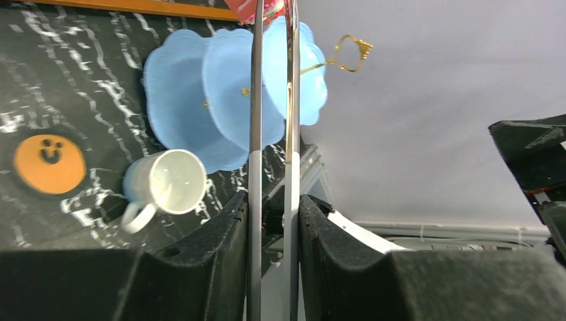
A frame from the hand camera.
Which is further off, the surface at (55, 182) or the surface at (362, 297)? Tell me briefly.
That's the surface at (55, 182).
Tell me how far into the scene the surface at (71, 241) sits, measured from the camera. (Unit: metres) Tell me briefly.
Its depth is about 0.360m.
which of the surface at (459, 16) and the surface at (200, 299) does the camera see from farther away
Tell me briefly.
The surface at (459, 16), I'd say.
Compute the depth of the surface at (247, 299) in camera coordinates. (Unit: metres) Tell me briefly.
0.114m, roughly.
